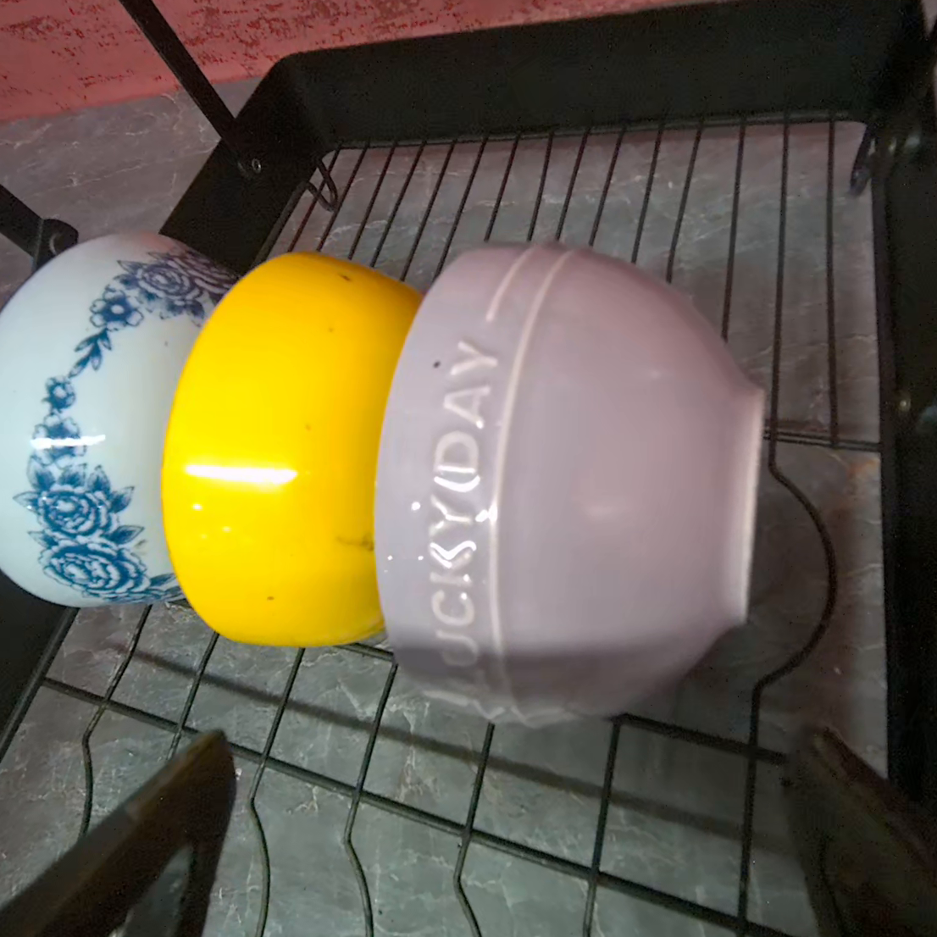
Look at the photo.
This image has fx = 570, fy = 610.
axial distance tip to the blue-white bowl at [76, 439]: 6.8 cm
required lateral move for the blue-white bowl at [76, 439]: left
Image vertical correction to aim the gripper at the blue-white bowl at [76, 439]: up
